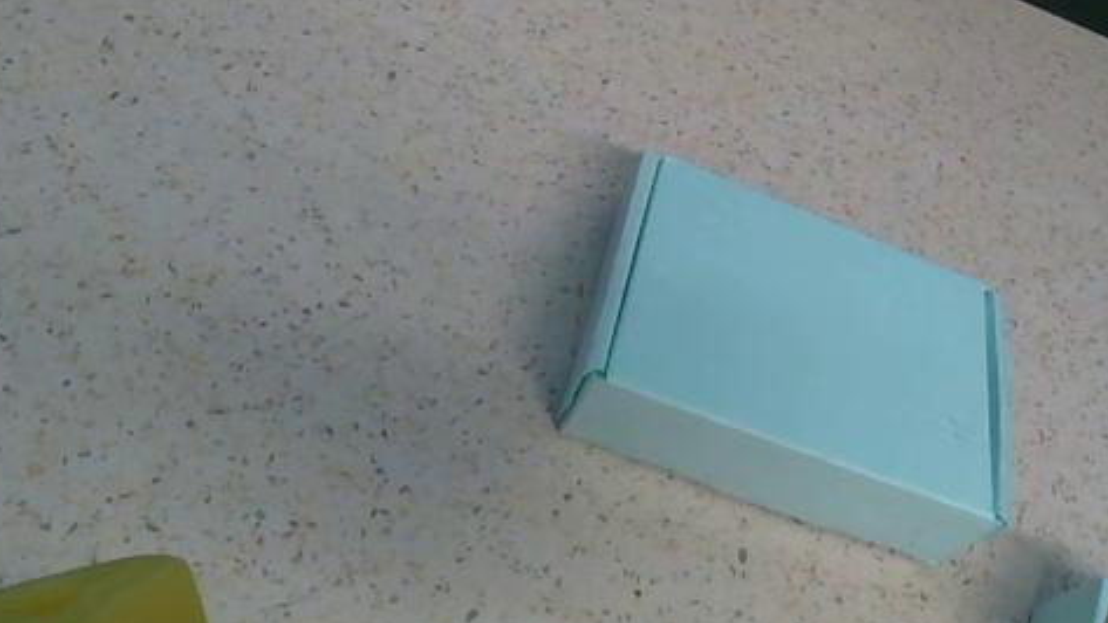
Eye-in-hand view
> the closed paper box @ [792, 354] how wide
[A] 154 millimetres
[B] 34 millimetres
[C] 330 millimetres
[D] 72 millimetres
A
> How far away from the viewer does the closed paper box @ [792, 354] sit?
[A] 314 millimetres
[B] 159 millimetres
A
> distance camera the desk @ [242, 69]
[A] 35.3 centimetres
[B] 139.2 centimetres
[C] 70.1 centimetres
A
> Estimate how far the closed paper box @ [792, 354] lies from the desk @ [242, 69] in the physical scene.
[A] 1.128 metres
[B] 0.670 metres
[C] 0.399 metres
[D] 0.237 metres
D
